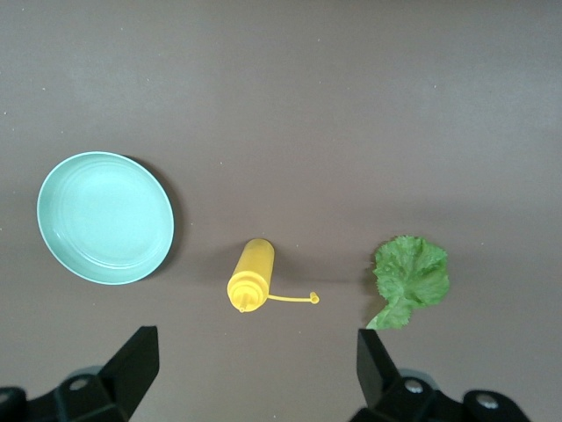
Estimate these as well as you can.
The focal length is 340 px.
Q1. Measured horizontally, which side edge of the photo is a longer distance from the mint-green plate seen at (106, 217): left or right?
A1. right

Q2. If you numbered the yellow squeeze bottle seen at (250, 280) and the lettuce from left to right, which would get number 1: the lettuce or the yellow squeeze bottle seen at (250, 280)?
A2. the yellow squeeze bottle

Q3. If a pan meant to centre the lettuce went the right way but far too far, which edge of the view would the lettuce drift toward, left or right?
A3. left

